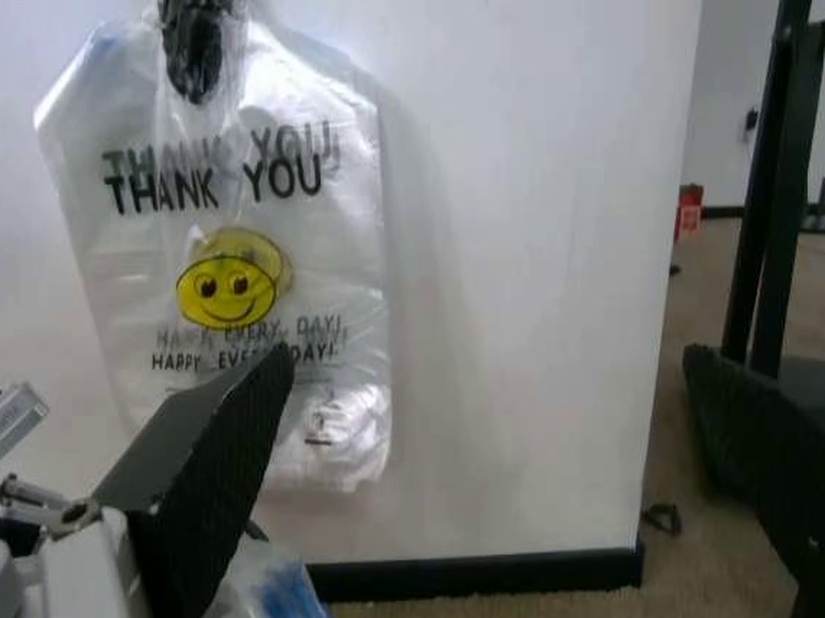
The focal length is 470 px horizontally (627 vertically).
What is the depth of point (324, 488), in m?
0.51
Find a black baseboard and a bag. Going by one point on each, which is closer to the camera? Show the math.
Black baseboard: at (568, 571), depth ≈ 66.9 cm
Bag: at (213, 155), depth ≈ 46.2 cm
Comparison: 46.2 < 66.9
Closer to the camera: bag
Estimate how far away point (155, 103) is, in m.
0.46
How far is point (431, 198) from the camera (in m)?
0.52
